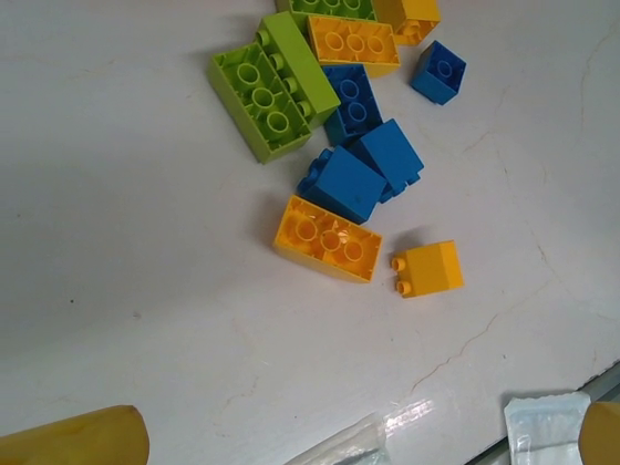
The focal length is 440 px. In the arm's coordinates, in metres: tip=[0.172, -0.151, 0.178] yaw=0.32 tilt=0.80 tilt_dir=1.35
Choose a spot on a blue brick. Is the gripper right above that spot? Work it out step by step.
Blue brick: at (438, 74)
Spot straight below the gripper: (221, 387)
Gap right in the picture ~ 0.139 m
Gap up in the picture ~ 0.218 m
Picture right, in the arm's axes = (cos(yaw), sin(yaw)) = (cos(0.32), sin(0.32)) = (0.949, 0.315)
Picture up, in the arm's axes = (-sin(yaw), cos(yaw)) = (-0.315, 0.949)
Move = gap right * picture right + gap up * picture up = 0.139 * (0.949, 0.315) + 0.218 * (-0.315, 0.949) = (0.063, 0.251) m
Goal = tip + move = (0.172, -0.151) + (0.063, 0.251) = (0.235, 0.100) m
Length of the move = sqrt(0.063**2 + 0.251**2) = 0.259 m
Lined up (within 0.02 m)? 0.259 >= 0.02, so no
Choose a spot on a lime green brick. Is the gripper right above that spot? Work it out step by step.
Lime green brick: at (271, 124)
Spot straight below the gripper: (221, 387)
Gap right in the picture ~ 0.018 m
Gap up in the picture ~ 0.152 m
Picture right, in the arm's axes = (cos(yaw), sin(yaw)) = (cos(0.32), sin(0.32)) = (0.949, 0.315)
Picture up, in the arm's axes = (-sin(yaw), cos(yaw)) = (-0.315, 0.949)
Move = gap right * picture right + gap up * picture up = 0.018 * (0.949, 0.315) + 0.152 * (-0.315, 0.949) = (-0.031, 0.150) m
Goal = tip + move = (0.172, -0.151) + (-0.031, 0.150) = (0.141, -0.001) m
Length of the move = sqrt((-0.031)**2 + 0.150**2) = 0.153 m
Lined up (within 0.02 m)? 0.153 >= 0.02, so no
